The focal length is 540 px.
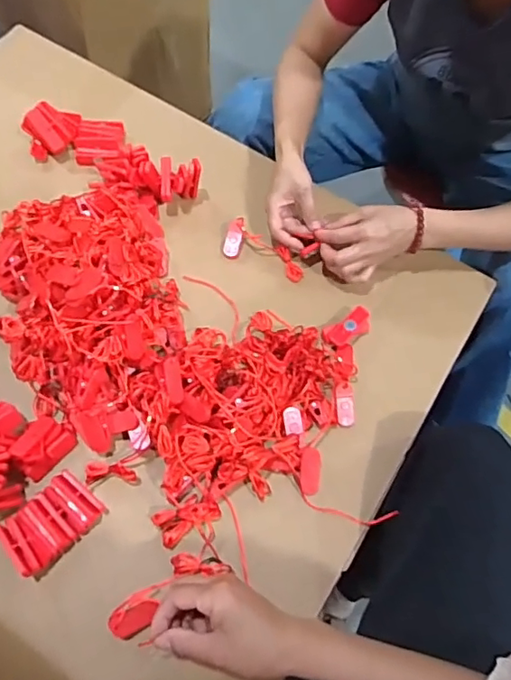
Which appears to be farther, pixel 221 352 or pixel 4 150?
pixel 4 150

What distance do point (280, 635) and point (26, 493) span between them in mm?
311

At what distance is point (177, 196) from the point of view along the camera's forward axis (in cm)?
74.4

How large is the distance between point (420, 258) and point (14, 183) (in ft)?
1.864

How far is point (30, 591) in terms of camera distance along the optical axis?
536 millimetres

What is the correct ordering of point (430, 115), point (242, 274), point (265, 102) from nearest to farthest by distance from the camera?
point (242, 274)
point (265, 102)
point (430, 115)

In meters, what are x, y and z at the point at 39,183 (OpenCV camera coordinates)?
(-0.294, -0.213, 0.740)

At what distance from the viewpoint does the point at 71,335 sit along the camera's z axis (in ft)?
1.903

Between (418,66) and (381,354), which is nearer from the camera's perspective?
(418,66)

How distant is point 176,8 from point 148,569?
101.0cm

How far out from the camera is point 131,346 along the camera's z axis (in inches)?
23.10

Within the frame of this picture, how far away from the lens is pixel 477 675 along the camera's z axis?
0.436 m

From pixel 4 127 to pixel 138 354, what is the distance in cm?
42.8

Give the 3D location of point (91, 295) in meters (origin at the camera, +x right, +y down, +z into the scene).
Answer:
(-0.173, -0.047, 0.573)

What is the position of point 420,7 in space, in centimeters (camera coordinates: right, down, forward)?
(20.1, -40.6, 66.4)

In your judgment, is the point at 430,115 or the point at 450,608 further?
the point at 430,115

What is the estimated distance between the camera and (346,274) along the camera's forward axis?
670 mm

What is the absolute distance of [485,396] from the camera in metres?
0.806

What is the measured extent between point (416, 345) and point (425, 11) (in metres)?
0.449

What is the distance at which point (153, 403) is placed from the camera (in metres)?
0.562

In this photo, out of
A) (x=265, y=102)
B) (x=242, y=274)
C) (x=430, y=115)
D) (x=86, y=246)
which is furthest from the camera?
(x=430, y=115)

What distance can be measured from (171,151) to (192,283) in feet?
0.736

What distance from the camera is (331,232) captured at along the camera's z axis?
65.7 cm
